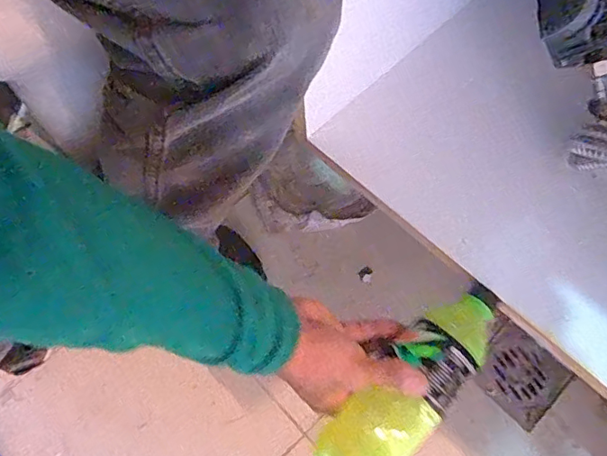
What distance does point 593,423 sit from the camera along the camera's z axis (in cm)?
61.0

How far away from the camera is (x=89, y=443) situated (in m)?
0.63

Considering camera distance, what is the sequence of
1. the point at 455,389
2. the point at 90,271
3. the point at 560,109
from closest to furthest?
1. the point at 90,271
2. the point at 455,389
3. the point at 560,109

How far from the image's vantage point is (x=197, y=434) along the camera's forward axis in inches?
24.83

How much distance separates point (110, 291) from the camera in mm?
302

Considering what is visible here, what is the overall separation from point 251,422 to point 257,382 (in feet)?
0.16

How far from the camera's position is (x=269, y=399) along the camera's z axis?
63.8 centimetres

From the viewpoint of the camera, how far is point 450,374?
42.7 centimetres

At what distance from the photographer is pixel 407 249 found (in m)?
0.70

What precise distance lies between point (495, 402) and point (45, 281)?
0.55 metres

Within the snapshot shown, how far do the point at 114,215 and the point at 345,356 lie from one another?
0.21m

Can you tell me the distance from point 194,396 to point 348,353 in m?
0.32

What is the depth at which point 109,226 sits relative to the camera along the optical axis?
0.987 feet

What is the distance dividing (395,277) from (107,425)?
1.374 feet

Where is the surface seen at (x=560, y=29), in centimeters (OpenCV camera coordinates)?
(21.0, -16.2, 41.5)

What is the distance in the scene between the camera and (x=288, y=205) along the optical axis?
29.04 inches

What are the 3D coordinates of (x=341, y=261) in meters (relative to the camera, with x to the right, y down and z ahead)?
(0.054, 0.048, 0.720)

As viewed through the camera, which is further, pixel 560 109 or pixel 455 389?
pixel 560 109

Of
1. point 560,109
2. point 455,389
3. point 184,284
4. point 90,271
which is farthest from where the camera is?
point 560,109

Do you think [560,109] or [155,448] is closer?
[560,109]

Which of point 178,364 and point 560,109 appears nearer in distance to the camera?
point 560,109

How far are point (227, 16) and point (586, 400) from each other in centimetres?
60.6

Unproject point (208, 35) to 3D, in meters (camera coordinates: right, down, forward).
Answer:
(-0.056, -0.113, 0.299)
